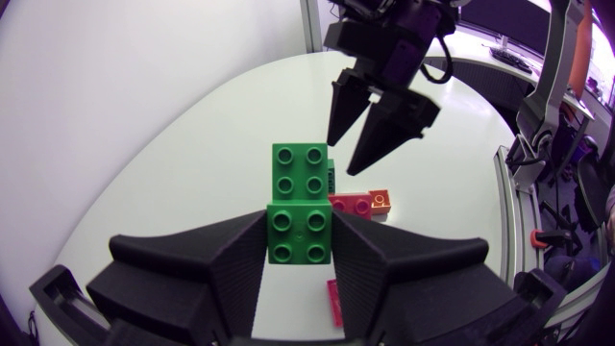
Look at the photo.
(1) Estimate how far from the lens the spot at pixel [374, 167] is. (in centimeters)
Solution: about 37.1 cm
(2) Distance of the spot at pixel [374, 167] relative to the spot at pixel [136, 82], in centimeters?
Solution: about 65.1 cm
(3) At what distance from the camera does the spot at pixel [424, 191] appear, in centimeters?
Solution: about 31.6 cm
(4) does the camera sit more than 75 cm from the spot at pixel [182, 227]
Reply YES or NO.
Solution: NO
